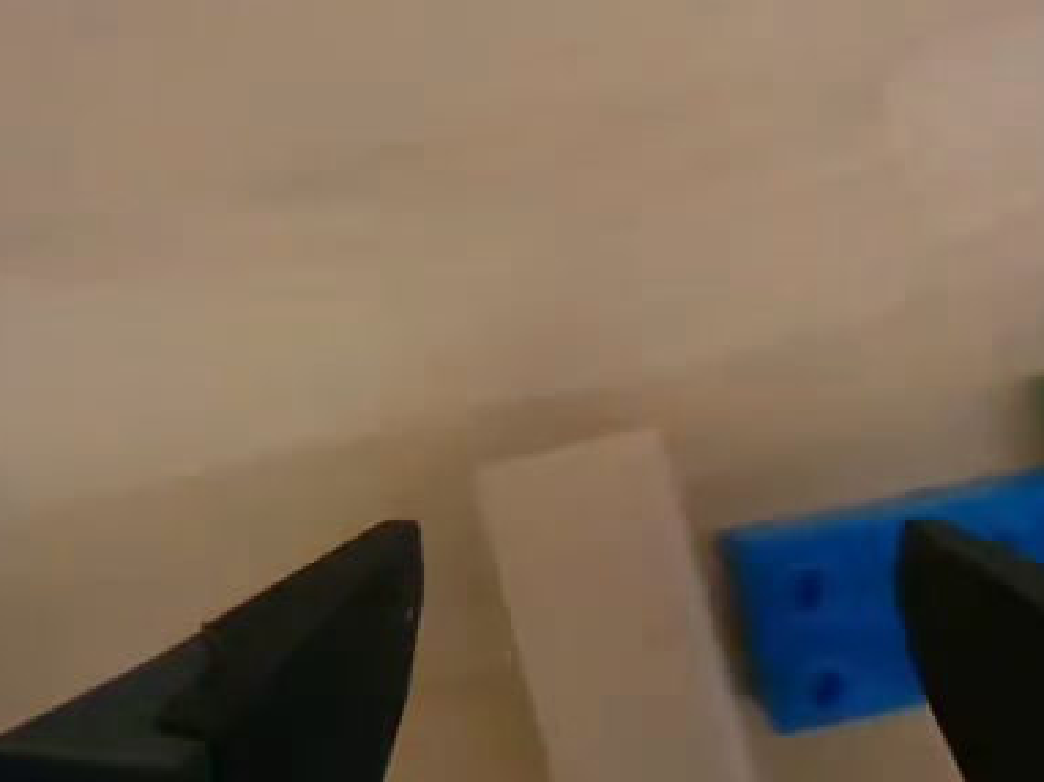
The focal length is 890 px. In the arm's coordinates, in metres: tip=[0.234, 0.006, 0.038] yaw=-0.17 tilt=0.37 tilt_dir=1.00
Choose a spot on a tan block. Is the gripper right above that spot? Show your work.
Tan block: at (657, 564)
Where the gripper would land: (601, 528)
Gap right in the image ≈ 0.009 m
Gap up in the image ≈ -0.007 m
Image right, in the arm's axes = (cos(yaw), sin(yaw)) = (cos(-0.17), sin(-0.17)) = (0.986, -0.169)
Image up, in the arm's axes = (-sin(yaw), cos(yaw)) = (0.169, 0.986)
Move = gap right * image right + gap up * image up = 0.009 * (0.986, -0.169) + (-0.007) * (0.169, 0.986) = (0.008, -0.008) m
Target = tip + move = (0.234, 0.006) + (0.008, -0.008) = (0.242, -0.002) m
Distance to move = sqrt(0.008^2 + (-0.008)^2) = 0.011 m
Lined up (within 0.02 m)? 0.011 < 0.02, so yes
